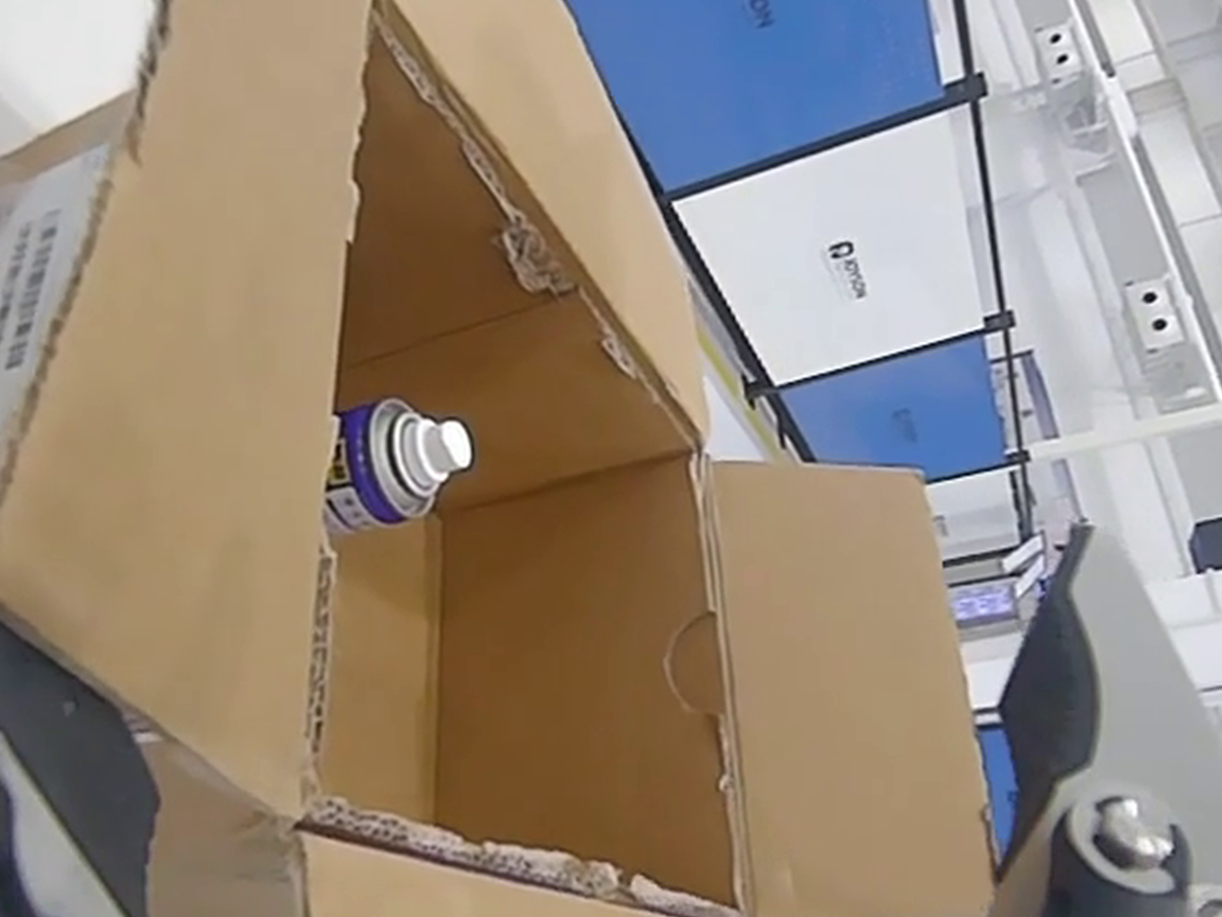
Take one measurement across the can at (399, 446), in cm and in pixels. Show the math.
True size ≈ 5.0 cm
Endpoints: (399, 398), (399, 525)
Size in the image = 525 − 398 = 127 px
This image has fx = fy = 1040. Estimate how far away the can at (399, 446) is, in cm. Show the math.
Distance = focal length × true size / size in the image = 1040 × 5.0 / 127 = 40.9 cm
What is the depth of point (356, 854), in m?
0.201
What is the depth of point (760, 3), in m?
2.778
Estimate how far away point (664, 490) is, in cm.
54.2
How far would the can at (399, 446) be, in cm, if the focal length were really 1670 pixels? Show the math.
Distance = focal length × true size / size in the image = 1670 × 5.0 / 127 = 65.7 cm
